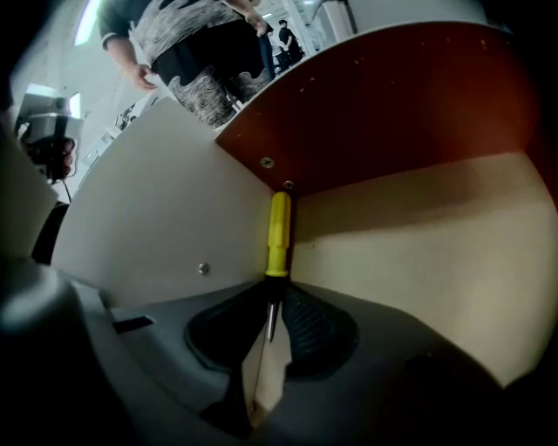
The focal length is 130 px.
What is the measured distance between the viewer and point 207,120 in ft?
1.41

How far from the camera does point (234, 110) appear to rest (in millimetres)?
439

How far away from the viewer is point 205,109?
38.1cm
